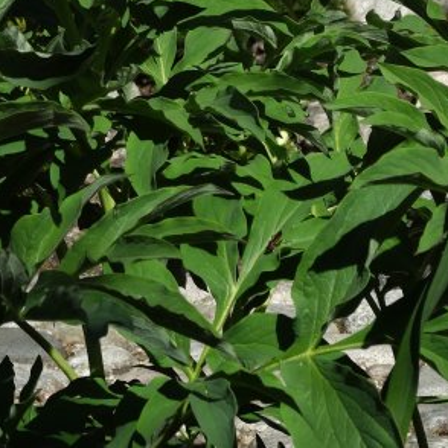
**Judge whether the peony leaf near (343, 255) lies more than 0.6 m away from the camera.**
yep

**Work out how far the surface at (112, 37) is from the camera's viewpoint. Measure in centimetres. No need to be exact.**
roughly 98 cm

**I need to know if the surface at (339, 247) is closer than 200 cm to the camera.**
yep

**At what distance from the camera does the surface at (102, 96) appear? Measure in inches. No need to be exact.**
roughly 38 in

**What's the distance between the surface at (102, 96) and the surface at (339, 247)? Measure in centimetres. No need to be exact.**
roughly 14 cm

